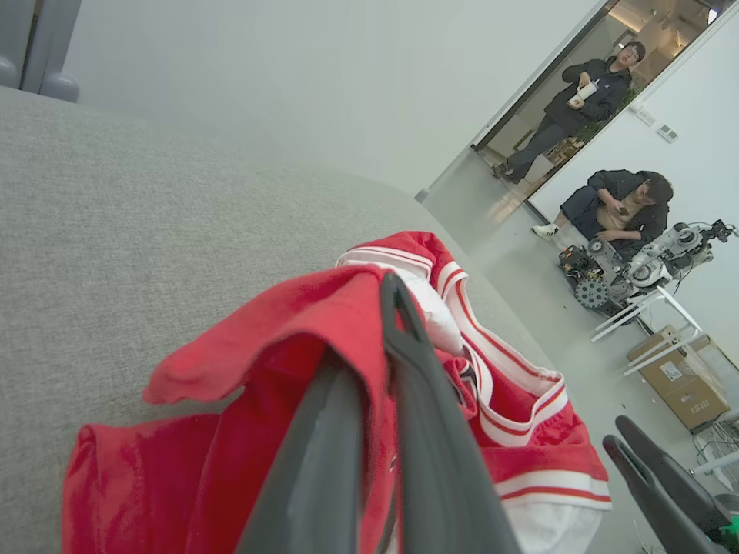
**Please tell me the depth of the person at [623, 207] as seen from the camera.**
2.89 m.

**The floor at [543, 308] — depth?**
2.05 m.

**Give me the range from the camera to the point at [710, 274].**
2.84 m.

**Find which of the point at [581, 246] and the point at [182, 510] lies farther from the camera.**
The point at [581, 246].

